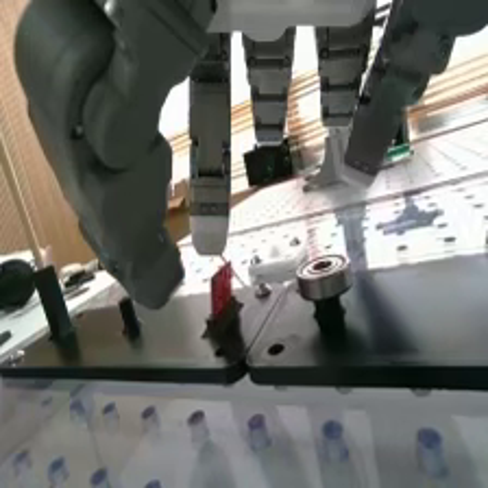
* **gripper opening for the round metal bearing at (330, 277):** 0.022 m
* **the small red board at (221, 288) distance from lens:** 0.158 m
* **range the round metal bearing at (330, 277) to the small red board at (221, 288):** 0.061 m
